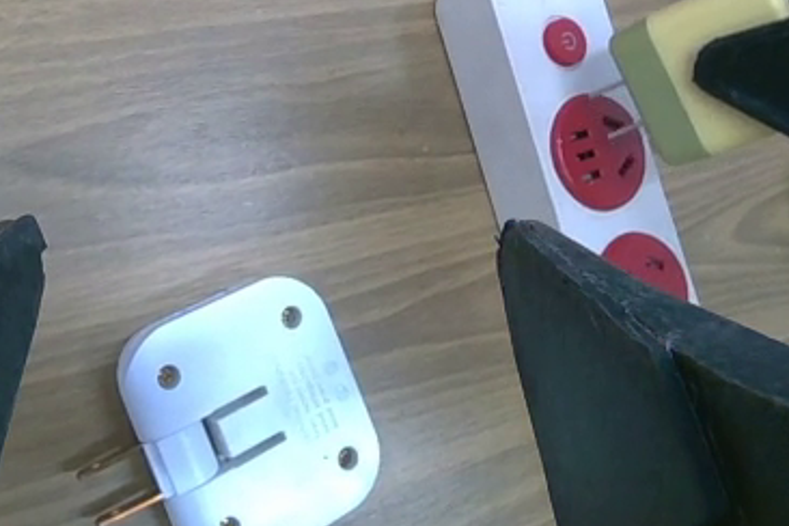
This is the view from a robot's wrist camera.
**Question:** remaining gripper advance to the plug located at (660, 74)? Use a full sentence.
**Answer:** The along-axis distance from the fingertips to the plug located at (660, 74) works out to 72mm.

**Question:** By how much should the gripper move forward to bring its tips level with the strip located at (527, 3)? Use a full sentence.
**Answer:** To be level with the strip located at (527, 3), the gripper must still advance 116mm.

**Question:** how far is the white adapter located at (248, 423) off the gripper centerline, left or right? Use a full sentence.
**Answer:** The arm's lateral step to align the jaws with the white adapter located at (248, 423) is 8mm left.

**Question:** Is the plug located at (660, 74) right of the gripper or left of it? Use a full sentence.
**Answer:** Relative to the gripper, the plug located at (660, 74) is on the right.

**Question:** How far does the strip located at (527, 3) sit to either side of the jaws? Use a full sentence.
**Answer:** The lateral offset of the strip located at (527, 3) from the gripper fingertips is 75mm right.

